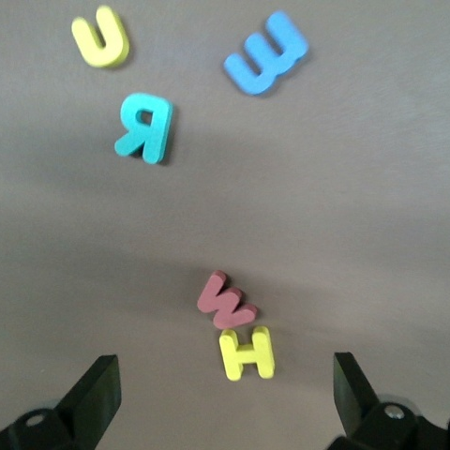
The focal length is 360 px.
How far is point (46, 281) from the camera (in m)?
0.23
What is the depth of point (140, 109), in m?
0.18
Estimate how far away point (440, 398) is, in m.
0.22
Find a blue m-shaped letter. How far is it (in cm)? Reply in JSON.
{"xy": [265, 52], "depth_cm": 17.4}
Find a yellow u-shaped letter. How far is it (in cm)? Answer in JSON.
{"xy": [104, 55], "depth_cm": 18.2}
